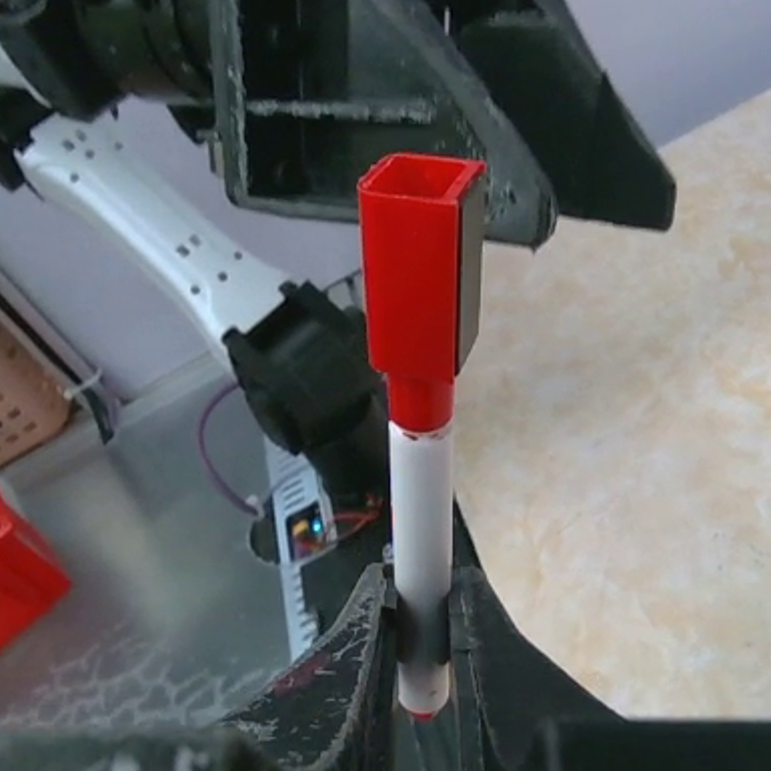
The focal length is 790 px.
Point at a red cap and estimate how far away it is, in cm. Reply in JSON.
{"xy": [421, 199], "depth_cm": 8.3}
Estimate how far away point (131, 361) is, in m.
0.79
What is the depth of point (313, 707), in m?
0.08
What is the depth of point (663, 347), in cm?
54.6
